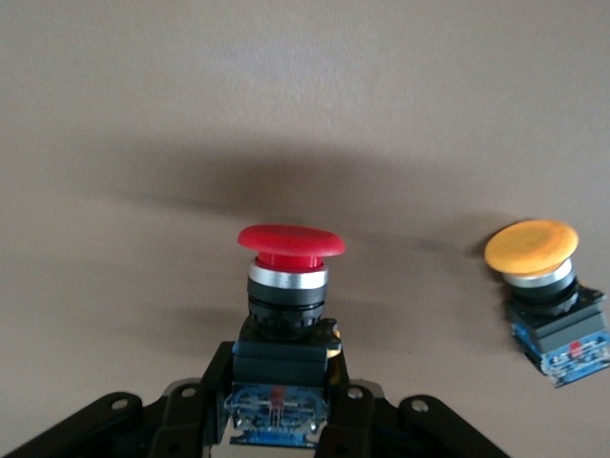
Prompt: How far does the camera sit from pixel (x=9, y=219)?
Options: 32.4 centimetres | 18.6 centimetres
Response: 18.6 centimetres

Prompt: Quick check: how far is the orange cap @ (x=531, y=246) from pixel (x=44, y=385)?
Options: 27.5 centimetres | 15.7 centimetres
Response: 27.5 centimetres

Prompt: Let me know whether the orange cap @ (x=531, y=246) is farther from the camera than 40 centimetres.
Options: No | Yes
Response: No

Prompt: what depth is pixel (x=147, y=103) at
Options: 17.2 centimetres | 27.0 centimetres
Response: 17.2 centimetres

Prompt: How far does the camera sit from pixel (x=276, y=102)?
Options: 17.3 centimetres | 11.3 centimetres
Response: 17.3 centimetres

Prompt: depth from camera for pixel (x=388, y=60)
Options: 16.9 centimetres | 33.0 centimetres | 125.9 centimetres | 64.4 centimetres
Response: 16.9 centimetres

